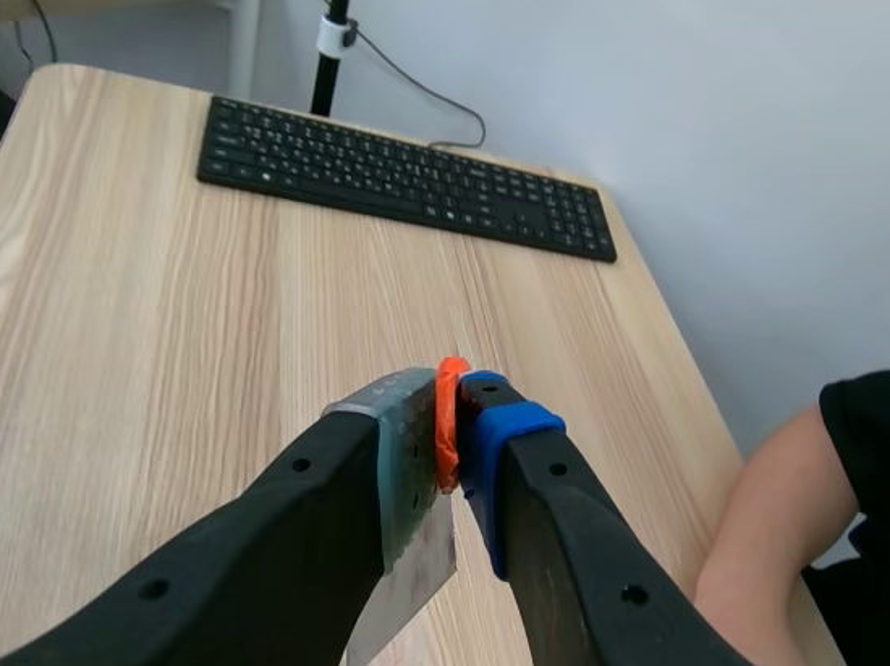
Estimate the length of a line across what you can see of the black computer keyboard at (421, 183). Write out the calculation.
Physical size ~ 40.9 cm
Edges: (205, 138), (606, 222)
Size in pixels = sqrt((606 - 205)**2 + (222 - 138)**2) = 410 px
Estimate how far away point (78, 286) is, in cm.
42.6
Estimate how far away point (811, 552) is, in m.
0.463
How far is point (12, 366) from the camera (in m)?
0.375
